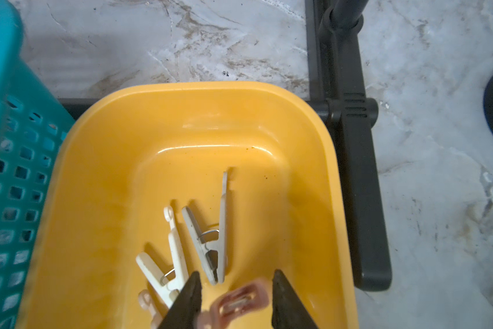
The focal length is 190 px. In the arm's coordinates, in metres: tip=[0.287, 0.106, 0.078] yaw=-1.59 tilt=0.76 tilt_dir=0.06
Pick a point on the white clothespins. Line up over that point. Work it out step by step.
White clothespins: pixel (222, 220)
Spot straight below the gripper: (243, 264)
Error right in the picture ≈ -0.017 m
Error up in the picture ≈ 0.030 m
Picture right, in the arm's axes = (cos(yaw), sin(yaw)) = (cos(-1.59), sin(-1.59)) = (-0.019, -1.000)
Picture up, in the arm's axes = (-sin(yaw), cos(yaw)) = (1.000, -0.019)
Move = error right × picture right + error up × picture up = -0.017 × (-0.019, -1.000) + 0.030 × (1.000, -0.019) = (0.030, 0.016) m
Target = tip + move = (0.287, 0.106) + (0.030, 0.016) = (0.317, 0.122) m
Length of the move = √(0.030² + 0.016²) = 0.034 m
Already lined up (within 0.02 m)? 0.034 ≥ 0.02, so no
